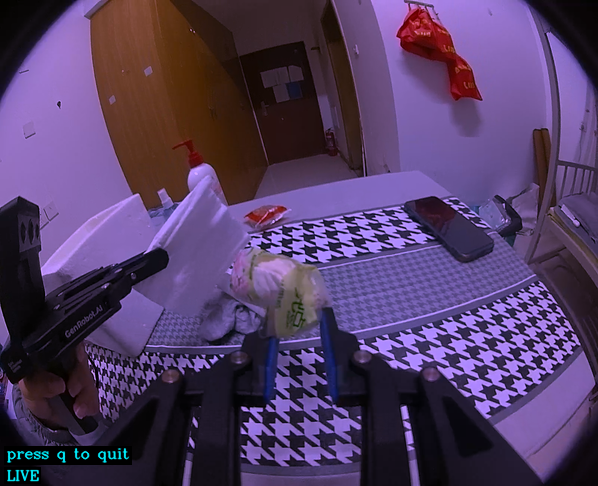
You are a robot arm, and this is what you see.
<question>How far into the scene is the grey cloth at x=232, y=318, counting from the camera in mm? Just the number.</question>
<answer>236</answer>
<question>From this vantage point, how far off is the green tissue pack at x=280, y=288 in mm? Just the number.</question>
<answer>103</answer>
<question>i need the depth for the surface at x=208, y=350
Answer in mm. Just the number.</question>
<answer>231</answer>
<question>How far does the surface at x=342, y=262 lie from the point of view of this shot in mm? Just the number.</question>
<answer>301</answer>
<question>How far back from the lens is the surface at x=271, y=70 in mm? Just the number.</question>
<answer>2724</answer>
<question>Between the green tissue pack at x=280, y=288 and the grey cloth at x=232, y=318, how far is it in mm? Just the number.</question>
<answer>158</answer>
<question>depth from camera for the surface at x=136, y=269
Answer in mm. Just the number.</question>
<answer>147</answer>
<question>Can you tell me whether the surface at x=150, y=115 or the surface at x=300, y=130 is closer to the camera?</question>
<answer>surface at x=150, y=115</answer>
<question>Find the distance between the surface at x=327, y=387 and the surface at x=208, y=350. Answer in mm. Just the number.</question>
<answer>139</answer>
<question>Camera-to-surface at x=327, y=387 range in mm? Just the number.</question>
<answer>175</answer>
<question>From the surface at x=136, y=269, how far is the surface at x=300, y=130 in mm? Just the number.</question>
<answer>3835</answer>
